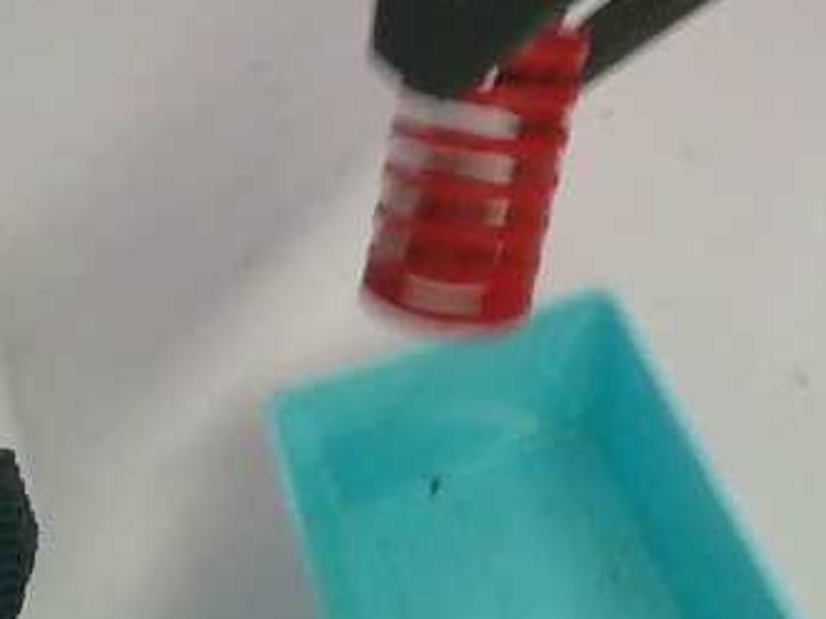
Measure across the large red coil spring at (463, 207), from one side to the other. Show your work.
Physical size ≈ 3.4 cm
Opposite edges: (438, 323), (492, 79)
Size in the image = √((492 − 438)² + (323 − 79)²) = 250 px
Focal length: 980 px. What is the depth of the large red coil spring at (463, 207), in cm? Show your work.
Distance = focal length × physical size / size in the image = 980 × 3.4 / 250 = 13.3 cm
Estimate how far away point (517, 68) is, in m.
0.13
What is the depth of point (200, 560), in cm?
31.2
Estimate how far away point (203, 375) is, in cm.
35.8
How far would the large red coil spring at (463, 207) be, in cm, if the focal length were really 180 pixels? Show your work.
Distance = focal length × physical size / size in the image = 180 × 3.4 / 250 = 2.4 cm
